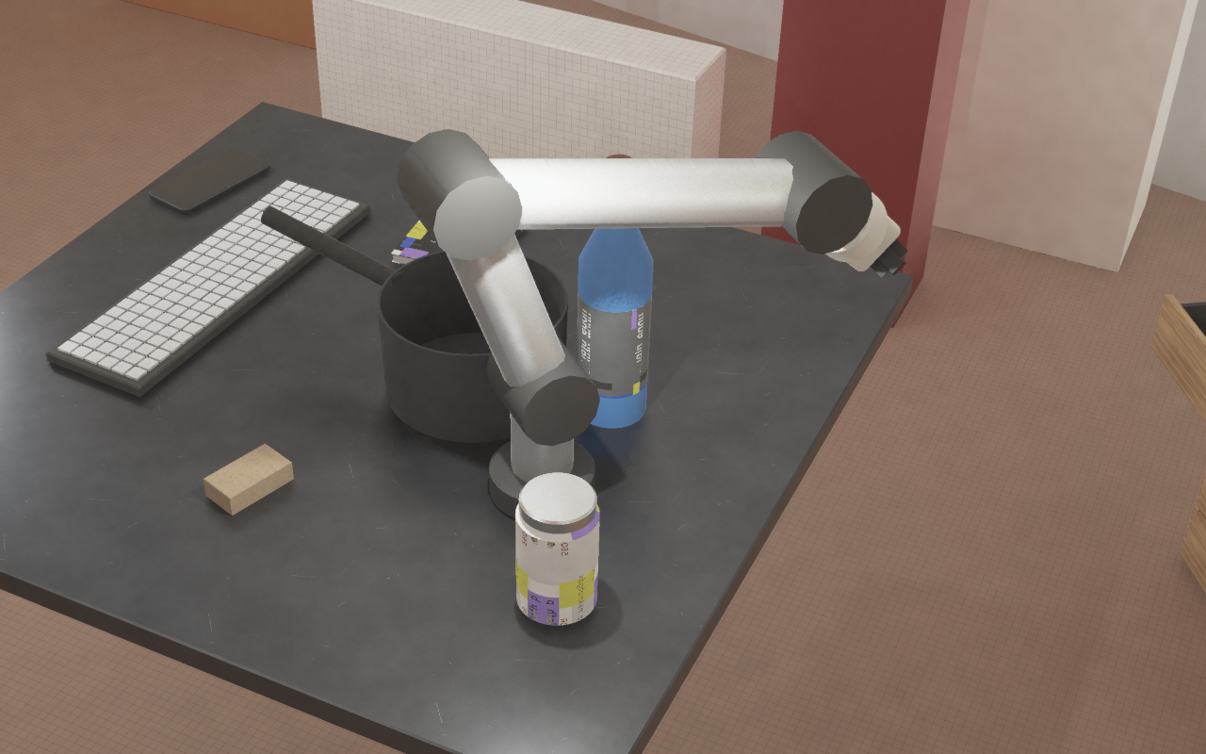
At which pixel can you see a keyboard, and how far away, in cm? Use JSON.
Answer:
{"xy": [202, 290], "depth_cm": 192.4}

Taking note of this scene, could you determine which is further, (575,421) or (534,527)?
(575,421)

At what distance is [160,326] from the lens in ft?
6.123

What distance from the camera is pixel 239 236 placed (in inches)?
79.44

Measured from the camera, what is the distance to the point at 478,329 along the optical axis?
1892mm

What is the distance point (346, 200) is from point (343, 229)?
2.21 inches

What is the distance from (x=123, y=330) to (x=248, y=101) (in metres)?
2.209

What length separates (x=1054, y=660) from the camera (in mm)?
2591

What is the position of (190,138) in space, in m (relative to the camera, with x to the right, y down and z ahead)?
(-0.941, -0.545, 3.816)

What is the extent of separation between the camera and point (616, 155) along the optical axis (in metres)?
1.627

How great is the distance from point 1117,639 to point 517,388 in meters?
1.443

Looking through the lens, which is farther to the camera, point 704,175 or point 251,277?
point 251,277

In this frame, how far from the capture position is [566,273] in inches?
78.79

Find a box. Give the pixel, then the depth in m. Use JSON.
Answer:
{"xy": [248, 479], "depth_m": 1.654}

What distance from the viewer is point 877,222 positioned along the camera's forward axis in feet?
5.192

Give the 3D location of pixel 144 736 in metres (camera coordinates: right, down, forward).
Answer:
(-0.665, 0.522, 2.426)

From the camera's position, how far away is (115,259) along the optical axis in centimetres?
200.1

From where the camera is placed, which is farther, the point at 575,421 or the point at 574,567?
the point at 575,421

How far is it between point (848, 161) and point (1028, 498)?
710 mm
